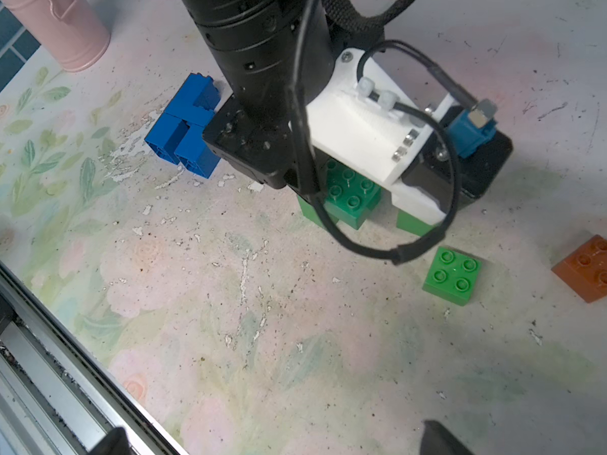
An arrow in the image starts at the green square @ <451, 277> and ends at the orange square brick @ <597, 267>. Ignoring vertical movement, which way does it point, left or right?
Right

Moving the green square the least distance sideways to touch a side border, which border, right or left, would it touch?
Right

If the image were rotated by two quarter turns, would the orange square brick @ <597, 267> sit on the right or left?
Left

